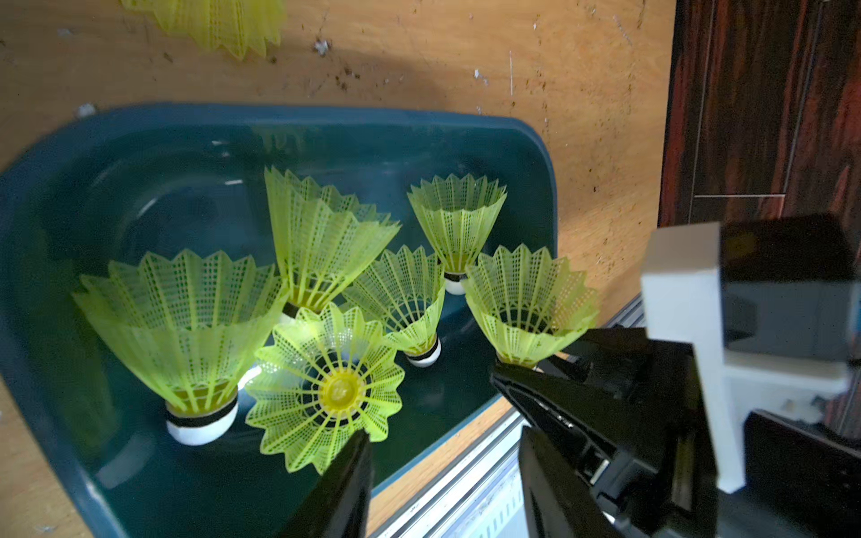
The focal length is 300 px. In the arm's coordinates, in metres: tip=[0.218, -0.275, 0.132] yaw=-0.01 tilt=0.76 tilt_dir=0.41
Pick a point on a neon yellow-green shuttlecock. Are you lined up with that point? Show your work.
Neon yellow-green shuttlecock: pixel (324, 393)
Spot straight below the gripper: (331, 350)
Offset right in the picture ≈ -0.006 m
Offset up in the picture ≈ -0.020 m
Picture right, in the arm's axes = (cos(yaw), sin(yaw)) = (cos(-0.01), sin(-0.01)) = (1.000, -0.010)
Picture up, in the arm's axes = (-sin(yaw), cos(yaw)) = (0.010, 1.000)
Move = offset right × picture right + offset up × picture up = -0.006 × (1.000, -0.010) + (-0.020) × (0.010, 1.000) = (-0.006, -0.020) m
New position = tip + move = (0.218, -0.275) + (-0.006, -0.020) = (0.212, -0.295) m
Length of the move = √((-0.006)² + (-0.020)²) = 0.021 m
Lined up (within 0.02 m)? 0.021 ≥ 0.02, so no
